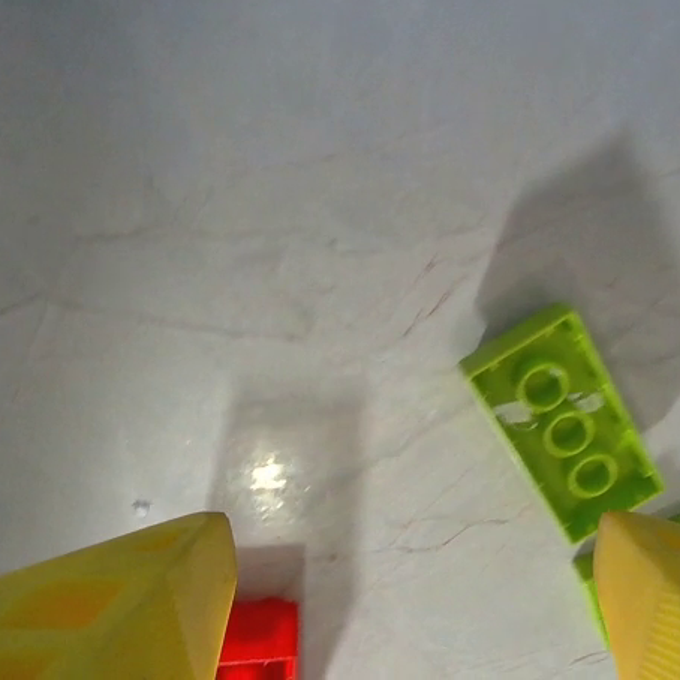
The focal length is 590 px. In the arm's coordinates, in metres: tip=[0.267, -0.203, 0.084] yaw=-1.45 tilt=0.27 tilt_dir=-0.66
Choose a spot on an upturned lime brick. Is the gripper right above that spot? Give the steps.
Upturned lime brick: pixel (560, 418)
Where the gripper would land: (363, 392)
Error right in the image ≈ 0.050 m
Error up in the image ≈ -0.006 m
Image right, in the arm's axes = (cos(yaw), sin(yaw)) = (cos(-1.45), sin(-1.45)) = (0.121, -0.993)
Image up, in the arm's axes = (-sin(yaw), cos(yaw)) = (0.993, 0.121)
Move = error right × image right + error up × image up = 0.050 × (0.121, -0.993) + (-0.006) × (0.993, 0.121) = (0.000, -0.050) m
Target = tip + move = (0.267, -0.203) + (0.000, -0.050) = (0.267, -0.253) m
Length of the move = √(0.000² + (-0.050)²) = 0.050 m
Lined up (within 0.02 m)? 0.050 ≥ 0.02, so no
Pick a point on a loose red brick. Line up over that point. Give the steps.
Loose red brick: pixel (258, 638)
Where the gripper would land: (363, 392)
Error right in the image ≈ -0.031 m
Error up in the image ≈ -0.062 m
Image right, in the arm's axes = (cos(yaw), sin(yaw)) = (cos(-1.45), sin(-1.45)) = (0.121, -0.993)
Image up, in the arm's axes = (-sin(yaw), cos(yaw)) = (0.993, 0.121)
Move = error right × image right + error up × image up = -0.031 × (0.121, -0.993) + (-0.062) × (0.993, 0.121) = (-0.065, 0.023) m
Target = tip + move = (0.267, -0.203) + (-0.065, 0.023) = (0.202, -0.180) m
Length of the move = √((-0.065)² + 0.023²) = 0.069 m
Lined up already (within 0.02 m)? 0.069 ≥ 0.02, so no
